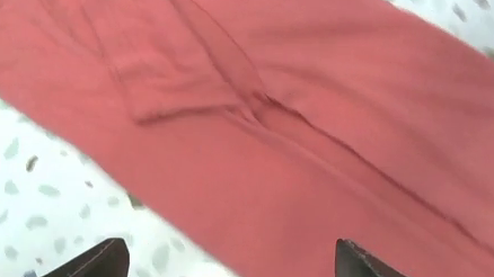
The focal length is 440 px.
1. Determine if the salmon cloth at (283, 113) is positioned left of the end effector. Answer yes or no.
No.
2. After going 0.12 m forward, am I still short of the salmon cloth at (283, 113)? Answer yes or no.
Yes.
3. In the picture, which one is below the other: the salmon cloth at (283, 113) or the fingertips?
The fingertips.
